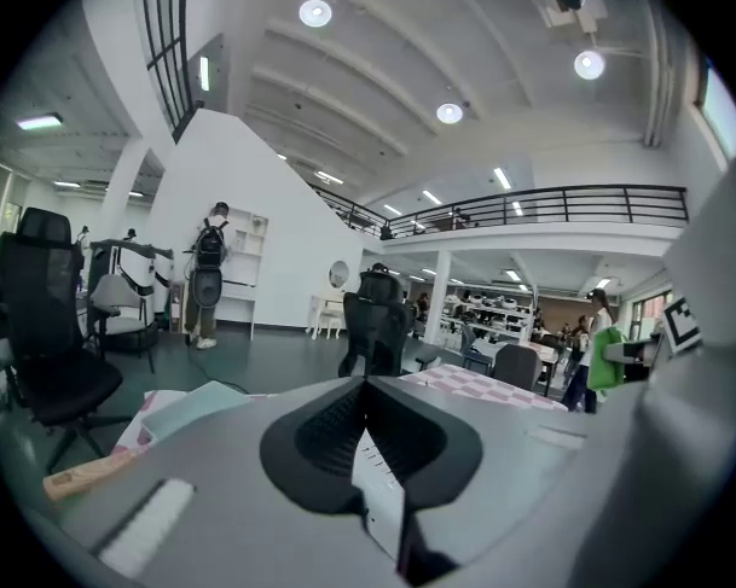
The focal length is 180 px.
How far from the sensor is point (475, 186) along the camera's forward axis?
5039 mm

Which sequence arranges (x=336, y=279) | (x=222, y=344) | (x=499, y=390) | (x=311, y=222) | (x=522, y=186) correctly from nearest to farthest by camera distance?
(x=499, y=390) → (x=222, y=344) → (x=311, y=222) → (x=336, y=279) → (x=522, y=186)

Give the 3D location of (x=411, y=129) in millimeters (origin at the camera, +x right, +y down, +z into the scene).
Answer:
(1338, -4988, 4285)

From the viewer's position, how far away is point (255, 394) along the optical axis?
4.291 feet

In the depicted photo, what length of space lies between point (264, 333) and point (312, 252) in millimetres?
1651

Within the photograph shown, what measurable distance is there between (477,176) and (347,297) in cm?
617.1

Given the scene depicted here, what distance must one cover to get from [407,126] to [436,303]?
5273 millimetres

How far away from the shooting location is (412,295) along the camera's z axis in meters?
7.337

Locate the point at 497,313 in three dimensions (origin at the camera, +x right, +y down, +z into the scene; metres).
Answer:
(2.777, 0.426, 3.431)

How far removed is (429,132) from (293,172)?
4.484 m

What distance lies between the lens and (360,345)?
1.134 metres

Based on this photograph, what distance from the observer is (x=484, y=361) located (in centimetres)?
210.9

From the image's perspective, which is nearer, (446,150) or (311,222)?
(311,222)

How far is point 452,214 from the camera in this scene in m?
4.294

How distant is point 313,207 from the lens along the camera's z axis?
3.080 m

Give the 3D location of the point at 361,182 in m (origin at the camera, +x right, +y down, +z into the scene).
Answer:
(-0.251, -4.776, 7.046)

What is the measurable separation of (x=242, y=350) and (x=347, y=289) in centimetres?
232.4

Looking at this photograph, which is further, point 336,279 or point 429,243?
point 429,243

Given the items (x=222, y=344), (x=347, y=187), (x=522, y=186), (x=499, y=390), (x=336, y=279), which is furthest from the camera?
(x=347, y=187)

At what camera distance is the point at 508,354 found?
1.372 m

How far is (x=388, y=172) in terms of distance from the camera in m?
6.006

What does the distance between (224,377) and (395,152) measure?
7181 millimetres

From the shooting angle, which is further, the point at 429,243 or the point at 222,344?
the point at 429,243
